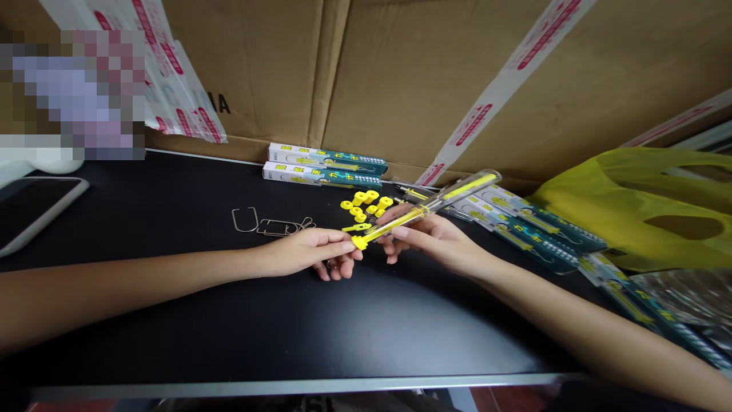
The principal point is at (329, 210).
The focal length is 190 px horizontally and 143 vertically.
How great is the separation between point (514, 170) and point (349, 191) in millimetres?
356

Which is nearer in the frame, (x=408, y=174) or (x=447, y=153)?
(x=447, y=153)

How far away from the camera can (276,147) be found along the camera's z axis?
13.00 inches

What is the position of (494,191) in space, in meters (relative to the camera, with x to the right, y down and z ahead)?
(0.323, -0.048, 0.364)

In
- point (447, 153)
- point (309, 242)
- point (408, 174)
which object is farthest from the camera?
point (408, 174)

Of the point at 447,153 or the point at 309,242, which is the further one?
the point at 447,153

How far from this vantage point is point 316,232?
205 millimetres

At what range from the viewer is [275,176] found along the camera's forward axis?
340 mm

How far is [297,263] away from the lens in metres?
0.181

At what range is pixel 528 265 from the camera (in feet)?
1.090

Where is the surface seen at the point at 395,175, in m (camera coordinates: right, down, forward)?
(0.147, -0.102, 0.410)

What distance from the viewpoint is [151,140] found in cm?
33.9

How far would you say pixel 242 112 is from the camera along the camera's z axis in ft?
0.973

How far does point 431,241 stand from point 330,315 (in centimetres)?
20.7

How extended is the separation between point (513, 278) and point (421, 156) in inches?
11.59

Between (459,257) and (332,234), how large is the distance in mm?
128

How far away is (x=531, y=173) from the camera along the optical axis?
398 millimetres

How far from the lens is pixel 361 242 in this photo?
0.206 metres

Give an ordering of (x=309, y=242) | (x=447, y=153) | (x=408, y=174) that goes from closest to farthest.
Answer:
(x=309, y=242) < (x=447, y=153) < (x=408, y=174)

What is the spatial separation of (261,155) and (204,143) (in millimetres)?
102

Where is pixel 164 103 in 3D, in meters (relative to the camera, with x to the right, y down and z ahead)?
(-0.248, -0.213, 0.283)

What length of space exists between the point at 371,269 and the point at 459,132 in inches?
13.23
